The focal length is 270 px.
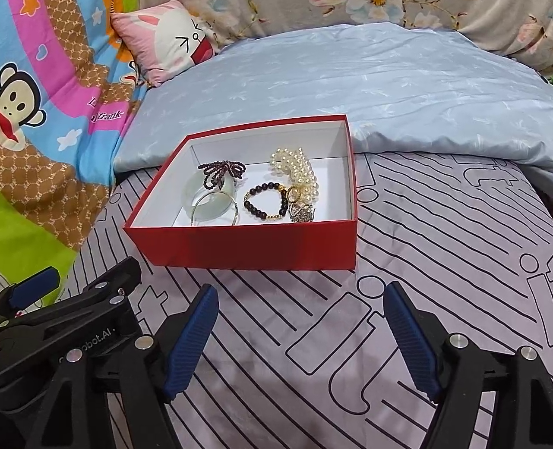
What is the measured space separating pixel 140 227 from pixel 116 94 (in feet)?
1.90

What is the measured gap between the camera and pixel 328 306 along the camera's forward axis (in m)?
0.22

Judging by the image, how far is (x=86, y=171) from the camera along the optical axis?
0.43 metres

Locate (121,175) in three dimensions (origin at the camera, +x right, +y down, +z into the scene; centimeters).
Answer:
(-30.8, -9.4, 45.8)

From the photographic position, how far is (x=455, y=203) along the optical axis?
255 mm

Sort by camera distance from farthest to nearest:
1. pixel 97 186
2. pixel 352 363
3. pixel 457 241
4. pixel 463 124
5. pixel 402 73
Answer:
pixel 402 73
pixel 97 186
pixel 463 124
pixel 457 241
pixel 352 363

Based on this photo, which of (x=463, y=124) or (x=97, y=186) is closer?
(x=463, y=124)

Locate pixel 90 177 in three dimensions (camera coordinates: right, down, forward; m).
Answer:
(-0.371, -0.090, 0.432)

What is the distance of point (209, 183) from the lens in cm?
34.4

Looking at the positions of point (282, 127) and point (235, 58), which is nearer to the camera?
point (282, 127)

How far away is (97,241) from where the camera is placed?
1.124 feet

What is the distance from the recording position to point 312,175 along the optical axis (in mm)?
306

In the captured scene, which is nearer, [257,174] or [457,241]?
[457,241]

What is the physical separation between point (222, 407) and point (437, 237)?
0.25 m

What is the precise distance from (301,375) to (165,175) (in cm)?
27.6

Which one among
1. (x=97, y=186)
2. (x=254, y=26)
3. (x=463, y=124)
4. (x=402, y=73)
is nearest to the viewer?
(x=463, y=124)

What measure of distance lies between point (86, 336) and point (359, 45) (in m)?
0.88

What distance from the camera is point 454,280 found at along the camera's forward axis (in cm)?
19.9

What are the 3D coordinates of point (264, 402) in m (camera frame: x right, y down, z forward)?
(-0.012, 0.138, 0.174)

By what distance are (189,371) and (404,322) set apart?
80 mm

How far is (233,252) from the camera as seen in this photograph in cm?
24.0

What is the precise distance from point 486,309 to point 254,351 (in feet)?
0.67

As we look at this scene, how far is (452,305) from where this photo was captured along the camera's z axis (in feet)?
0.61
